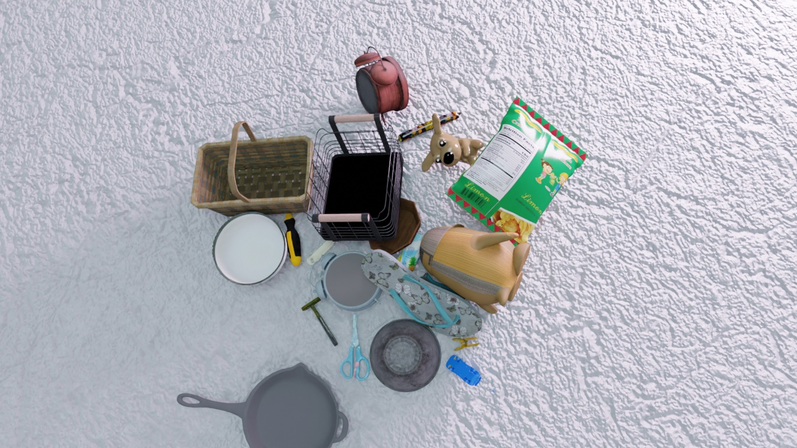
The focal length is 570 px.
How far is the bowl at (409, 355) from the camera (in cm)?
112.4
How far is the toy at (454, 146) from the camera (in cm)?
119.3
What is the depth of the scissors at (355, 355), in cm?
116.7
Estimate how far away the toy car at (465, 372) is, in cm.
113.1
